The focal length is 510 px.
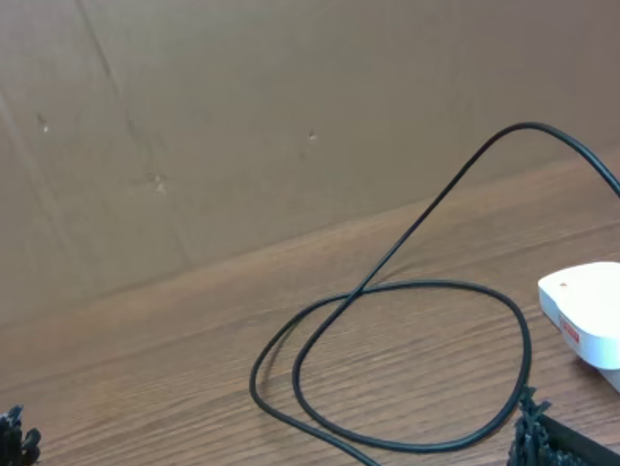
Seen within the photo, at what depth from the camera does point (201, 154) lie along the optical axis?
0.603 meters

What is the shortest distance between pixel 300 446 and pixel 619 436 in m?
0.186

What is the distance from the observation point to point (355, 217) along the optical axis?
64.6 cm

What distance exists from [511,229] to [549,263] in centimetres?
7.2

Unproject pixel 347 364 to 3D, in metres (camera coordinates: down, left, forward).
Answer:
(0.104, -0.029, 0.405)

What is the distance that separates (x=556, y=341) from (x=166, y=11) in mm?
480

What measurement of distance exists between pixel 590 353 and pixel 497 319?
0.329 feet

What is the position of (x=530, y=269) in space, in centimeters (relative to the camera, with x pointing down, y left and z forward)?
(3.1, -18.5, 44.7)

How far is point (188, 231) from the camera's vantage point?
641mm

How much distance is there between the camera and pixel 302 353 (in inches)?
16.89

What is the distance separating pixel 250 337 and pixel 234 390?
73mm

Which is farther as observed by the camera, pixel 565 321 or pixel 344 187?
pixel 344 187

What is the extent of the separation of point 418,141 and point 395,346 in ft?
0.956

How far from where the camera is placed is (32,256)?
64.1 centimetres

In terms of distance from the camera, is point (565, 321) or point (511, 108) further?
point (511, 108)

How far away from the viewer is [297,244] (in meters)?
0.630

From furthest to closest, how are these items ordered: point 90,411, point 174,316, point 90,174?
point 90,174, point 174,316, point 90,411

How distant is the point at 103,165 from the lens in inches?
23.65

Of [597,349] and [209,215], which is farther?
[209,215]

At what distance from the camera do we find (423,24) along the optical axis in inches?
22.15

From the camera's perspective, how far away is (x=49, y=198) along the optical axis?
612mm

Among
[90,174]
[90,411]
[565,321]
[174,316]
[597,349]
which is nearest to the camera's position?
[597,349]

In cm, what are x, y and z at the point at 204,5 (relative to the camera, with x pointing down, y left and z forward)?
(-24.0, 11.3, 54.0)
